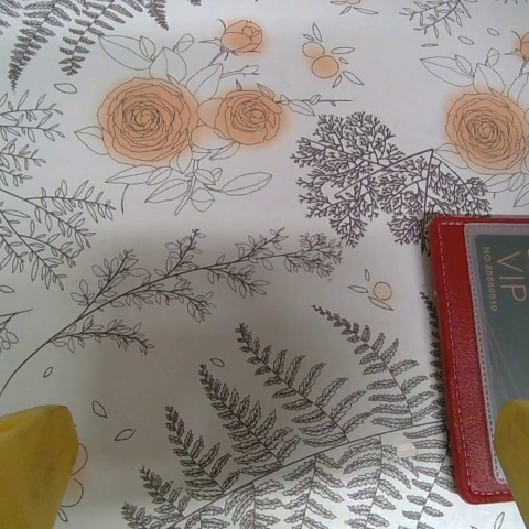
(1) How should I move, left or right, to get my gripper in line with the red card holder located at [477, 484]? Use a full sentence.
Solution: With the gripper as reference, the red card holder located at [477, 484] sits to the right.
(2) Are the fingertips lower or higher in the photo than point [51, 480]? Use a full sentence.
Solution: The fingertips are higher in the photo.
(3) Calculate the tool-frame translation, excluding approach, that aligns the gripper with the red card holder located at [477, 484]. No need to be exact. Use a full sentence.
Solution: The sideways and vertical offset from the gripper's axis to the red card holder located at [477, 484] is 7 centimetres right and 6 centimetres down.
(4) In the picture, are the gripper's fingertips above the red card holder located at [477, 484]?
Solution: Yes.
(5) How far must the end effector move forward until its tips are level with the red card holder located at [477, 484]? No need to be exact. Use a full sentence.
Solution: Along the gripper's pointing direction, the red card holder located at [477, 484] lies ahead of the fingertips by 3 centimetres.
